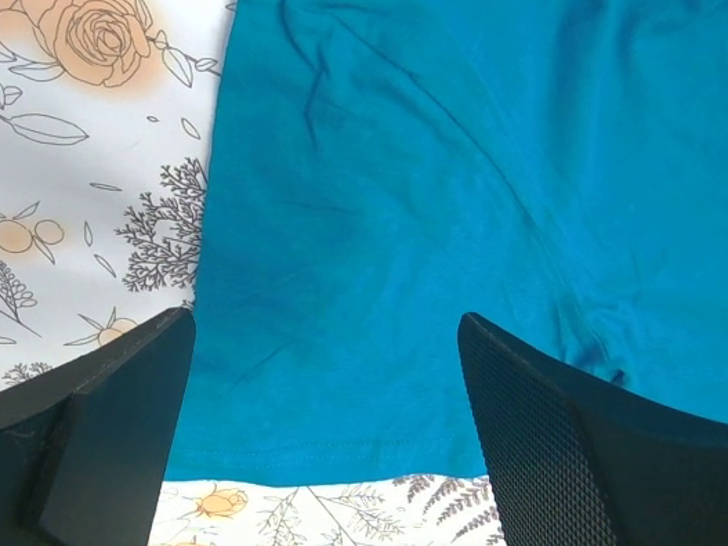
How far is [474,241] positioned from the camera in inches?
7.95

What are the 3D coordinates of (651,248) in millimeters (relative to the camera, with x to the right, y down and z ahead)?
(115, -10, 225)

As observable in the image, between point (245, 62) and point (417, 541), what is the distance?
237 millimetres

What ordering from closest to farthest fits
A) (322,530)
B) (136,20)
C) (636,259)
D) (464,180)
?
(136,20), (464,180), (636,259), (322,530)

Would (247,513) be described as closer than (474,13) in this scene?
No

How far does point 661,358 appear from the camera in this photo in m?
0.257

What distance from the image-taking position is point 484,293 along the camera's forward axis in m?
0.214

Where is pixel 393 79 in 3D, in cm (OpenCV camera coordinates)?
(0.9, -6.0, 16.6)

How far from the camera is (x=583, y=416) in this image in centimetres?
8.0

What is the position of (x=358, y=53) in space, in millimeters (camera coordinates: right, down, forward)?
(-2, -65, 159)

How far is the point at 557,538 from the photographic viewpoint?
3.47 inches

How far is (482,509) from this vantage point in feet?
0.906

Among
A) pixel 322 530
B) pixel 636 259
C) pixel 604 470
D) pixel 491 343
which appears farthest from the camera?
pixel 322 530

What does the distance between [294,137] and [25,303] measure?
10.3 cm

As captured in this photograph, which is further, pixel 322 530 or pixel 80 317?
pixel 322 530

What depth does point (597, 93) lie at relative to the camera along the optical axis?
186 mm

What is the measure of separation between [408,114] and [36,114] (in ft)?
0.363

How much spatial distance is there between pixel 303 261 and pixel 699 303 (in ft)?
0.588

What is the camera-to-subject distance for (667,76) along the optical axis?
19.1 cm

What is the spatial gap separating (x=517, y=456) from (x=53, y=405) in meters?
0.081

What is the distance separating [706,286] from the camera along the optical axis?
9.58 inches

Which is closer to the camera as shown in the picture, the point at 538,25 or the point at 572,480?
the point at 572,480

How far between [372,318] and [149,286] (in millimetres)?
81
